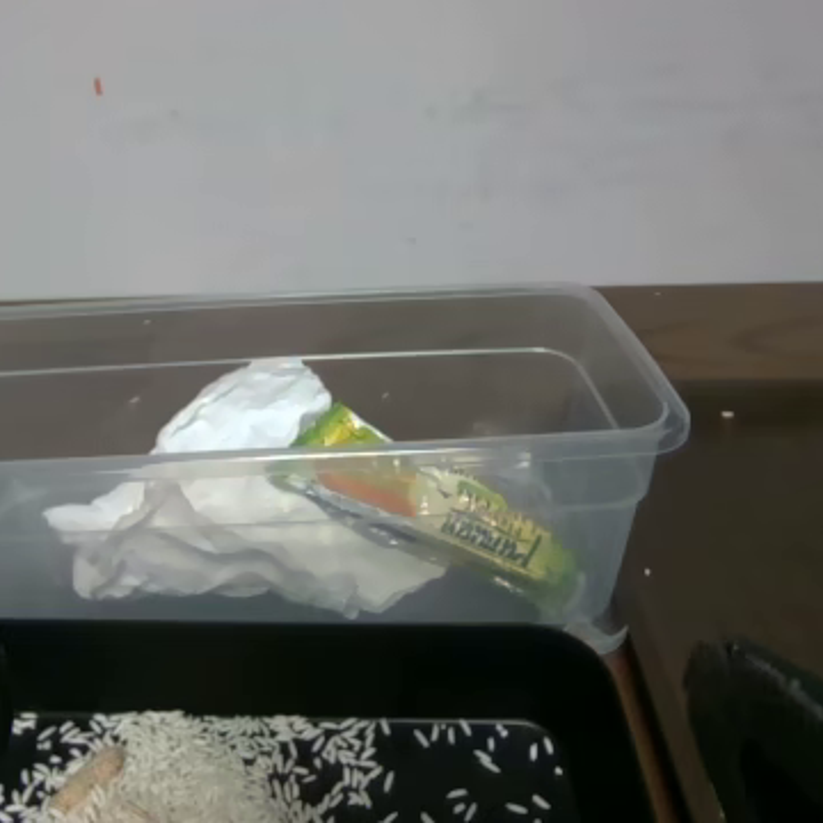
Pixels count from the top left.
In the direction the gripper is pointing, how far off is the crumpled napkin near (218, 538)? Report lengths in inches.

5.8 in

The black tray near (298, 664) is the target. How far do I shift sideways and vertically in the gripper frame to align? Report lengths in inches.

left: 0.7 in, down: 4.9 in

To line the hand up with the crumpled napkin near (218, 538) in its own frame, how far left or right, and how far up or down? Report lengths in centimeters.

left: 4.6 cm, down: 8.4 cm

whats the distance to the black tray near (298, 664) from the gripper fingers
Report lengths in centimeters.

17.9 cm

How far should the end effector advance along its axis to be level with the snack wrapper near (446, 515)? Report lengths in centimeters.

14.8 cm

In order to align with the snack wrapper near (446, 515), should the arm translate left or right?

right

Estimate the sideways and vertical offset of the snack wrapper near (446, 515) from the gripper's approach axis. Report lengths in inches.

right: 1.4 in, down: 2.9 in

